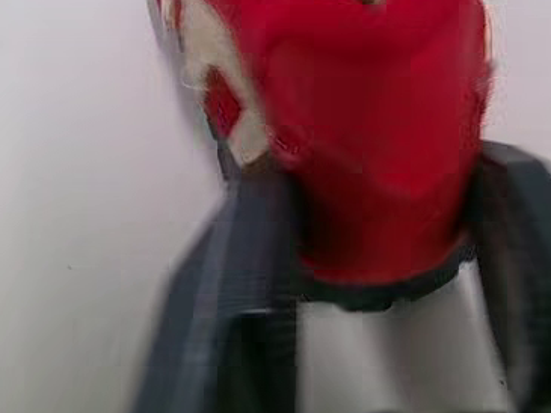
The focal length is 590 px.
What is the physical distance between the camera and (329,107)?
7.2 cm

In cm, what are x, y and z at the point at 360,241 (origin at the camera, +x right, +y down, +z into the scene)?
(1.3, 0.5, 9.2)

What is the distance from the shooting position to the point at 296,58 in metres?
0.071

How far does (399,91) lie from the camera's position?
0.069 m

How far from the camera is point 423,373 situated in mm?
101

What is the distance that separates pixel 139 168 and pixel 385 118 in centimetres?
7.7

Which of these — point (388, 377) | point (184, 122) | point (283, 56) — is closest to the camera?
point (283, 56)

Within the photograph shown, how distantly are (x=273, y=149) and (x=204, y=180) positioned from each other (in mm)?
43

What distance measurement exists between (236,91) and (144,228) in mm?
38

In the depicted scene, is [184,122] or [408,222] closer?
[408,222]

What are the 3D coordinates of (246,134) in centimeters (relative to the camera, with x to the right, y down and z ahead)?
(-0.5, -1.3, 10.6)

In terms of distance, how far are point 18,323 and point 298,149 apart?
6.8 cm

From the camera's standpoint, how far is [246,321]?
0.067 metres

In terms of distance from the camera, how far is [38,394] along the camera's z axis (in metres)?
0.107

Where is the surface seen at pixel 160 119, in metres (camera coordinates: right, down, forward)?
(-0.027, -0.021, 0.142)

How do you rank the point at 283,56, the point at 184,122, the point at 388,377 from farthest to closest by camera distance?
1. the point at 184,122
2. the point at 388,377
3. the point at 283,56

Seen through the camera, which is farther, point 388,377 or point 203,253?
point 388,377

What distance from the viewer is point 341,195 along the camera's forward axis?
82 mm

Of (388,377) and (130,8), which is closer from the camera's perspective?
(388,377)

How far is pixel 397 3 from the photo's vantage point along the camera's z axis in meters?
0.068

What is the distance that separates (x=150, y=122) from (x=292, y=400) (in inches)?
3.39

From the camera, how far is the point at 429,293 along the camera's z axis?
0.109 meters

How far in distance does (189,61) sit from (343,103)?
0.056 metres
